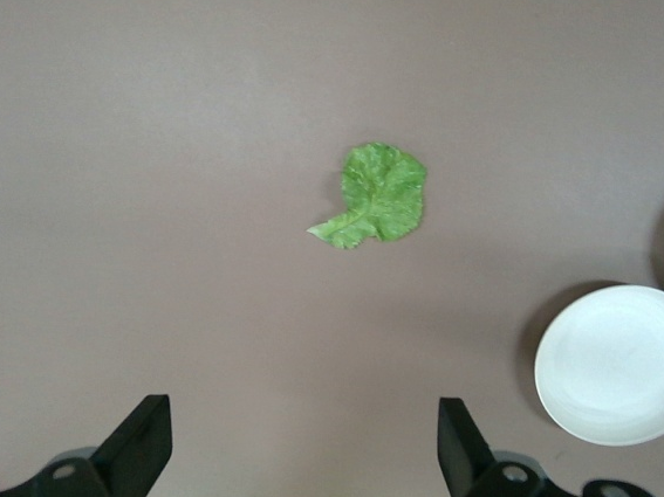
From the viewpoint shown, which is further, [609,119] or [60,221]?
[60,221]

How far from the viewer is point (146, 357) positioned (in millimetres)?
667

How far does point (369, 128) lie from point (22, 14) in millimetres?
482

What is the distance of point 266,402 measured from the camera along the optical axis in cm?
66.8

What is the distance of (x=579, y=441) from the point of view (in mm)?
648

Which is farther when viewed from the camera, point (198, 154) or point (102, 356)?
point (102, 356)

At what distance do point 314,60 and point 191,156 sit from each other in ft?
0.68

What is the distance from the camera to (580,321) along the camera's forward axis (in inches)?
23.91

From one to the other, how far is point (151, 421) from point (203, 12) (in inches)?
22.99

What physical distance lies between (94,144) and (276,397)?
0.44m

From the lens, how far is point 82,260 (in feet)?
2.13

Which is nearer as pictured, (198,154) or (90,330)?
(198,154)

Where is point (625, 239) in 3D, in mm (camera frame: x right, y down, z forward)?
(391, -12, 597)

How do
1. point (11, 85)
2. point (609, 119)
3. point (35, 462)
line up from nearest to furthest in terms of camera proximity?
1. point (609, 119)
2. point (11, 85)
3. point (35, 462)

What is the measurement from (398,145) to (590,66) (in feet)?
0.84

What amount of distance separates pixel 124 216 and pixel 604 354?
69.1 centimetres

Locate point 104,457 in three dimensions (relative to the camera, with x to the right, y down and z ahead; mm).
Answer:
(-58, 54, 115)

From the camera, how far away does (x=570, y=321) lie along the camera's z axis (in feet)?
1.99

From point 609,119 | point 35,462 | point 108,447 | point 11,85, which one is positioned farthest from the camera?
point 35,462

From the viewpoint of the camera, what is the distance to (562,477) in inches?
25.94

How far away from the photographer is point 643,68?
22.15 inches

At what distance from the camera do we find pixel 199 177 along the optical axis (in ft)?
2.03

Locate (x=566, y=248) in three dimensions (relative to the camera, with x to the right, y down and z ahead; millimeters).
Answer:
(314, 0, 604)
